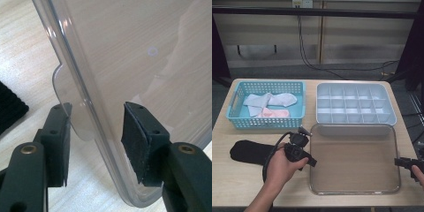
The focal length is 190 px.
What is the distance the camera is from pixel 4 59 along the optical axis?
0.121 m

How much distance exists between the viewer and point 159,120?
18.4 centimetres

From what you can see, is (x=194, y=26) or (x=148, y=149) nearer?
(x=148, y=149)

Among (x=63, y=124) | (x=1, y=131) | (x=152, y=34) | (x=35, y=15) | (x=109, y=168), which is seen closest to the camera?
(x=63, y=124)

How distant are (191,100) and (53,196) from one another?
0.520 feet

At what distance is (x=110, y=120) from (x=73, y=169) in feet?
0.157

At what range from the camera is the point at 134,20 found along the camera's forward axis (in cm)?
17.5

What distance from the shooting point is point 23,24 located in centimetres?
12.8

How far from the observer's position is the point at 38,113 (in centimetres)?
13.1

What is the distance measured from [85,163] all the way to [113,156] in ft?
0.080

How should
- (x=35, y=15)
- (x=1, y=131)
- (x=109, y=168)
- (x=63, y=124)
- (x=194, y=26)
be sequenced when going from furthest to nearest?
(x=194, y=26) → (x=109, y=168) → (x=35, y=15) → (x=1, y=131) → (x=63, y=124)

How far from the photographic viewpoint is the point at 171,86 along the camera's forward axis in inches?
7.61

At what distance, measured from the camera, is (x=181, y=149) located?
0.072 metres

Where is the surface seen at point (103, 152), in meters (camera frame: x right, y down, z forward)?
(-0.002, 0.037, 0.152)

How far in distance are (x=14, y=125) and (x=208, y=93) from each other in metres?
0.197

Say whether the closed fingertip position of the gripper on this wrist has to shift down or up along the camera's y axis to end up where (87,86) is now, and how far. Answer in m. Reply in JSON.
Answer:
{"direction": "up", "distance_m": 0.022}

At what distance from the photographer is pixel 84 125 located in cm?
14.0

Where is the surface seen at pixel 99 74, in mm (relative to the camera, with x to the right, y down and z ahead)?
(-6, -25, 156)

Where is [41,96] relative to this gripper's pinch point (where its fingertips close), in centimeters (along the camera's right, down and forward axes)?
(-3.9, -1.4, 1.9)

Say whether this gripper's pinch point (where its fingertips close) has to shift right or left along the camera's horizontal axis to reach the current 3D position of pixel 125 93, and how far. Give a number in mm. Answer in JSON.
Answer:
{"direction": "right", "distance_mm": 22}

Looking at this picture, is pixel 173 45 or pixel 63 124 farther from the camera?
pixel 173 45

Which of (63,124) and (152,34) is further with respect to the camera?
(152,34)

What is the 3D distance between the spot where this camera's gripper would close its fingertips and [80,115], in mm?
23

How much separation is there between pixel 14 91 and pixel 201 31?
20.0 centimetres

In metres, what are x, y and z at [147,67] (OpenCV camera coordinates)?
(0.036, -0.035, 0.180)

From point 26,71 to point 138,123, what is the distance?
3.44 inches

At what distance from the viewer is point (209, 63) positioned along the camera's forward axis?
0.729 feet
